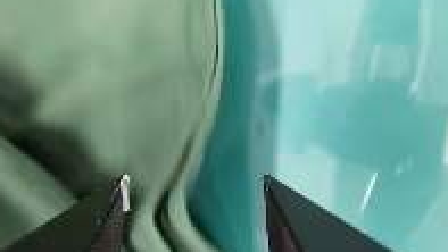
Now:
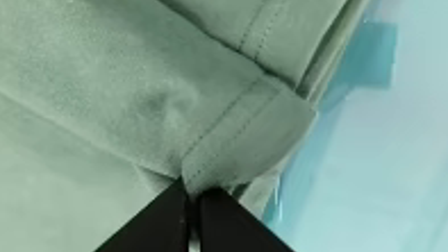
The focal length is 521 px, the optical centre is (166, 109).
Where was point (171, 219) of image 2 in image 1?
on the gripper
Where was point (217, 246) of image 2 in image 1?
on the gripper
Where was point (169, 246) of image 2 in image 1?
on the gripper
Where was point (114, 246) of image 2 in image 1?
on the gripper
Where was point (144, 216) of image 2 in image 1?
on the gripper
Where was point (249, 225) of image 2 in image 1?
on the gripper
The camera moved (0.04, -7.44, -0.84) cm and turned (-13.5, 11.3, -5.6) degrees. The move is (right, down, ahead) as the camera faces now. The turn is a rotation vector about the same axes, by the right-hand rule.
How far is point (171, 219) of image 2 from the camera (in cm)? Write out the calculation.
Same point in image 1: it moves with the camera, so can't triangulate
Estimated depth ≈ 13.1 cm
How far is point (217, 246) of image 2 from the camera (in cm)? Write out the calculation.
Same point in image 1: it moves with the camera, so can't triangulate
Estimated depth ≈ 12.2 cm
